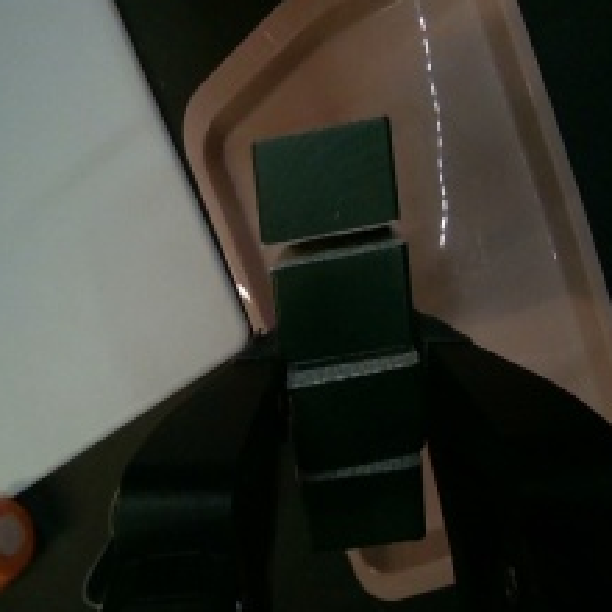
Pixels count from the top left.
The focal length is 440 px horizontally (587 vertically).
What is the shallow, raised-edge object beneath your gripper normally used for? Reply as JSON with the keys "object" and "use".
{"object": "tray", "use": "holding or carrying items"}

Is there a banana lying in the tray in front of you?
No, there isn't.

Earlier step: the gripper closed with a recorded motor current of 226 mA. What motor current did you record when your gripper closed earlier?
226 mA

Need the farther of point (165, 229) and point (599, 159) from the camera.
point (165, 229)

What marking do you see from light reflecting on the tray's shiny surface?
A line of small bright spots

